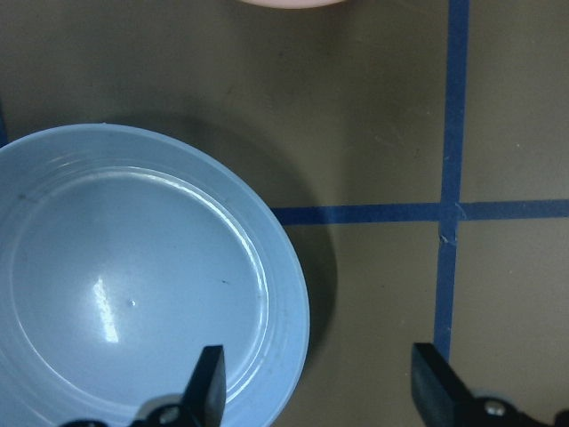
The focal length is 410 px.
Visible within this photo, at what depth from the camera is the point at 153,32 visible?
204 millimetres

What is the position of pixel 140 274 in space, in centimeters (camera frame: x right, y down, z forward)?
(-8.1, 3.4, 23.0)

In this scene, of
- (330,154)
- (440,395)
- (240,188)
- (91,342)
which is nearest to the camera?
(440,395)

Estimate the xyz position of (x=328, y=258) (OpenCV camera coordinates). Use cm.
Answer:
(2.3, 2.5, 22.9)

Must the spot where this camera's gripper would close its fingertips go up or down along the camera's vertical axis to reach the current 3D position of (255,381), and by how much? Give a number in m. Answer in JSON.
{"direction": "down", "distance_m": 0.038}

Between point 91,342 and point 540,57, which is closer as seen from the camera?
point 540,57

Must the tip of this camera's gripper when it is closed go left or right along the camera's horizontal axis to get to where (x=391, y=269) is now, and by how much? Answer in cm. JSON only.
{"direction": "right", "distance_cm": 4.7}

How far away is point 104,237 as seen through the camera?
225 mm

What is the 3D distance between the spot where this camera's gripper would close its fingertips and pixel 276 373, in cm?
7.7

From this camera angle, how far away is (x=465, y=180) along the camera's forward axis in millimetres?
218

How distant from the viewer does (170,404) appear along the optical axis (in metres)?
0.11

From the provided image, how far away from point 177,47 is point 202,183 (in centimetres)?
6.9

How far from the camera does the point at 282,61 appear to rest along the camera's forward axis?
0.676 ft

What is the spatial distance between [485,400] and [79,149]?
0.646 ft

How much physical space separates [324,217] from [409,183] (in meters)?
0.05

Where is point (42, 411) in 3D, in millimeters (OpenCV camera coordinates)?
(-144, 117, 242)

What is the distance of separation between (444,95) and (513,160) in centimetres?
5.1

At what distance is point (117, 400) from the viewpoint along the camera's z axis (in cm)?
24.7

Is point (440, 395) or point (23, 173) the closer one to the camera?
point (440, 395)

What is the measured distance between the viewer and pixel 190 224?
222 millimetres

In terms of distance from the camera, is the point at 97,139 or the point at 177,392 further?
the point at 177,392

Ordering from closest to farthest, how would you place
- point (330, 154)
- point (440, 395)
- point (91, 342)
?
point (440, 395) < point (330, 154) < point (91, 342)

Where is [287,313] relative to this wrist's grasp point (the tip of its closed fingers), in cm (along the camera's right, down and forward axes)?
(-1.1, -0.4, 6.1)

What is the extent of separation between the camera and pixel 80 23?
204 millimetres

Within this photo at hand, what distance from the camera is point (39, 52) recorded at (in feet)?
0.68

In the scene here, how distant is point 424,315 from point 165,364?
152 mm

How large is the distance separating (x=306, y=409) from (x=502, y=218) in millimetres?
160
